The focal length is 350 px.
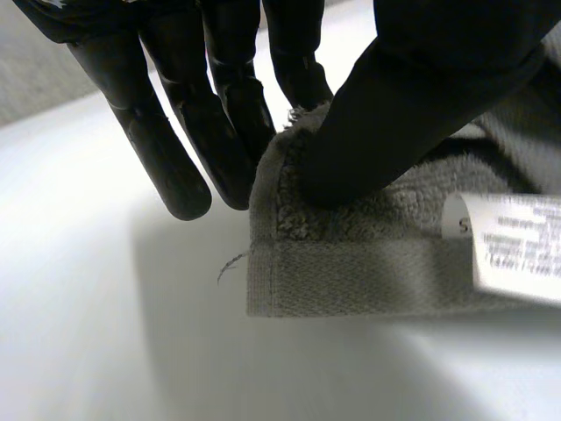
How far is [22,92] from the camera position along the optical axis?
48.8 cm

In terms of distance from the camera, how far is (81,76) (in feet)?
1.667

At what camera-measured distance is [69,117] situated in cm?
41.2

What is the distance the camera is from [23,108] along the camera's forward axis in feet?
1.631

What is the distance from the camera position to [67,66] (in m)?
0.497

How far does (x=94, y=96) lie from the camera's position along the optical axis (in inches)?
18.92

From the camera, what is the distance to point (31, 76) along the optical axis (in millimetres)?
484

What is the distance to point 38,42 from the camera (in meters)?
0.470
